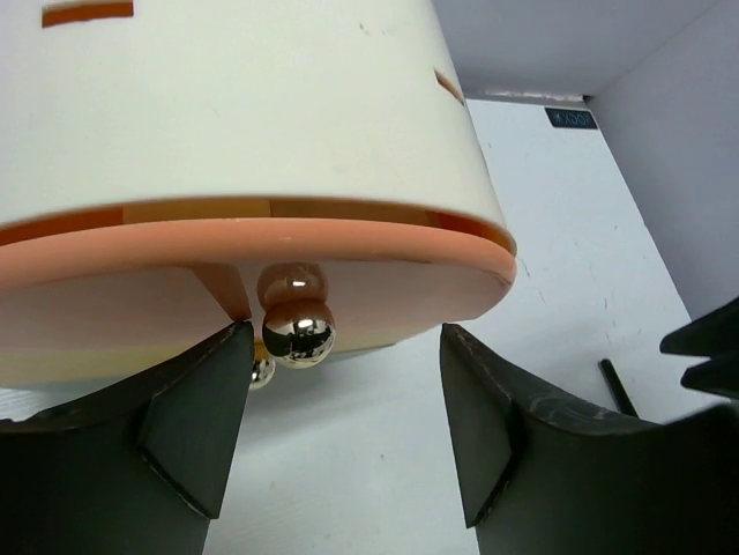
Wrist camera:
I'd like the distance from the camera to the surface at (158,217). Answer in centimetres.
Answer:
9.8 cm
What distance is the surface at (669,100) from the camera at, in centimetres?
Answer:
64.9 cm
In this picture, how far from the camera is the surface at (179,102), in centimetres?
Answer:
10.7 cm
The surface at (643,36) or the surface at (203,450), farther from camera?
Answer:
the surface at (643,36)
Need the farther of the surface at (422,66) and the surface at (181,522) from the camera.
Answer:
the surface at (422,66)
